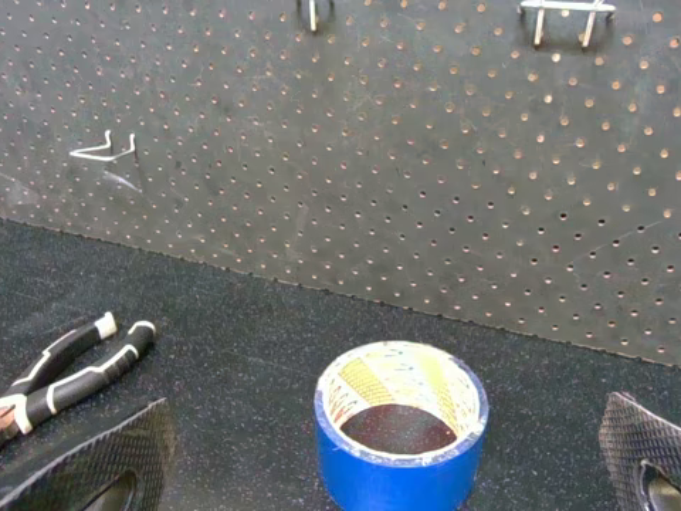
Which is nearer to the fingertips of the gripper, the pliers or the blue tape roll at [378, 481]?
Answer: the blue tape roll
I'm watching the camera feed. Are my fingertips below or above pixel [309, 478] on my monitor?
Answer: above
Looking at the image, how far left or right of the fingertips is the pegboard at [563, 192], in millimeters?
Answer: right by 117mm
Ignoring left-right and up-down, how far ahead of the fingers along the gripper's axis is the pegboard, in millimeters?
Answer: 237mm
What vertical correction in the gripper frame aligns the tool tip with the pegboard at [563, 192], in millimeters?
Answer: down by 38mm
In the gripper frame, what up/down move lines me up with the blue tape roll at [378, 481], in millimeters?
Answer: down by 118mm
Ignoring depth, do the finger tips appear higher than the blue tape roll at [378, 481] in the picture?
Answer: yes
